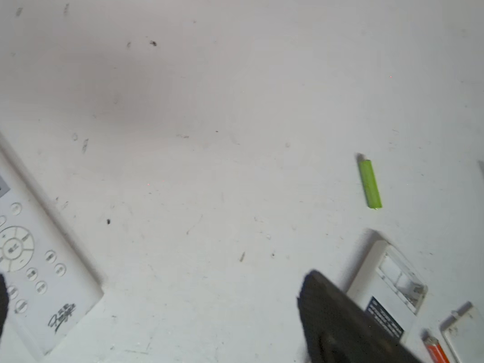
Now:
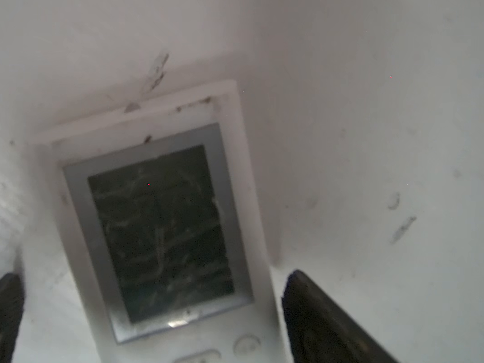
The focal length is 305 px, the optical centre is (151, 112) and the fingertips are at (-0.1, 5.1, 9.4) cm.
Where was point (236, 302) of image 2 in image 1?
[3, 192]
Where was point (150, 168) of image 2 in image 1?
out of view
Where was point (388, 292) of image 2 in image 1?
[92, 174]
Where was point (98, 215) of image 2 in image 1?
out of view
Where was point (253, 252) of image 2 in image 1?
[0, 170]
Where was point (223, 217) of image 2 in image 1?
out of view
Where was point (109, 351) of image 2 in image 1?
out of view
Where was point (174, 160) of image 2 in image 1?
out of view
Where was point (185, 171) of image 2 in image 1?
out of view
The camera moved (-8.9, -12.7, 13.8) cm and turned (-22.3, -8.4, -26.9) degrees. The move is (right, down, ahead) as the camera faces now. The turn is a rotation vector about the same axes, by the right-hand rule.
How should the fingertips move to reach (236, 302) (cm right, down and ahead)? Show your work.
In image 1: (3, 192)
Lens distortion: small
Without the rotation = (3, 192) rotated by (22.3, 8.4, 26.9) degrees = (60, 12)
Parallax in y = 12 - 302 = -290 px
Pixels from centre = 12 - 112 = -100 px
Depth = (focal length × move down - pixels from centre × move ahead) / parallax = (305 × (-12.7) - (-100) × 13.8) / (-290) = (-3873.5 - (-1380)) / (-290) = -2493.5 / (-290) = 8.6 cm
Right of the camera ≈ 2.4 cm
Down from the camera ≈ 5.0 cm
Offset = (right, down, depth) - fingertips = (2.4, 5.0, 8.6) - (-0.1, 5.1, 9.4) = (2.5, -0.1, -0.8) cm
Would the fingertips close on that exact spot? maybe
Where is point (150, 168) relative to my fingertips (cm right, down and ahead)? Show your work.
In image 1: out of view, so can't triangulate
Estimated depth ≈ 7.7 cm
Right of the camera = (x - centre x) × depth / focal length = (150 - 151) × 7.7 / 305 = 0.0 cm
Down from the camera = (y - centre y) × depth / focal length = (168 - 112) × 7.7 / 305 = 1.4 cm
Offset = (right, down, depth) - fingertips = (0.0, 1.4, 7.7) - (-0.1, 5.1, 9.4) = (0.1, -3.7, -1.7) cm
Would the fingertips close on that exact spot? no
